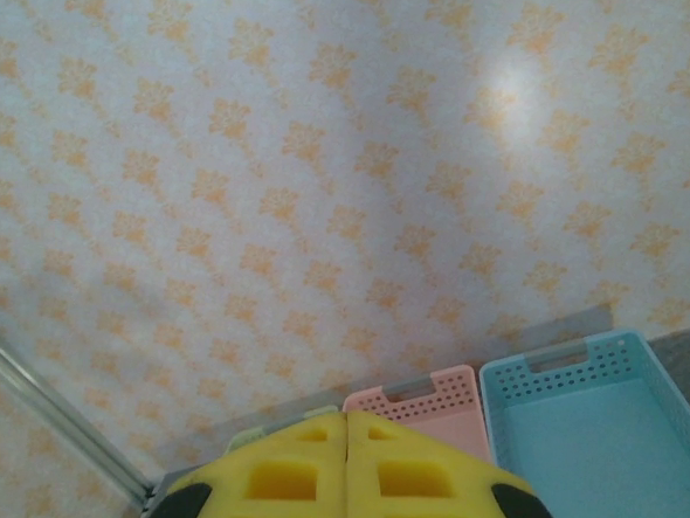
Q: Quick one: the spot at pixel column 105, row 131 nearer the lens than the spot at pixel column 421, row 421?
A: Yes
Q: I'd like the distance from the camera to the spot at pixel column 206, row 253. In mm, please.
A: Roughly 659mm
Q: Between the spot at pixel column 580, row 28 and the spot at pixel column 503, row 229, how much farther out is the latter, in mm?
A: Roughly 121mm
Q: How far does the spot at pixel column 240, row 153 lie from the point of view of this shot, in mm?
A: Roughly 582mm
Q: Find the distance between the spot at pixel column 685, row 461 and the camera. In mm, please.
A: Roughly 499mm
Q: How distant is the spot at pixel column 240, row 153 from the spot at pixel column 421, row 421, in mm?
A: Roughly 484mm
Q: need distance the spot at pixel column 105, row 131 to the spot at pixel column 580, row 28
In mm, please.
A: Roughly 571mm
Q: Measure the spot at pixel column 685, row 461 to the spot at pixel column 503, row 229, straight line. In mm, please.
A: Roughly 330mm
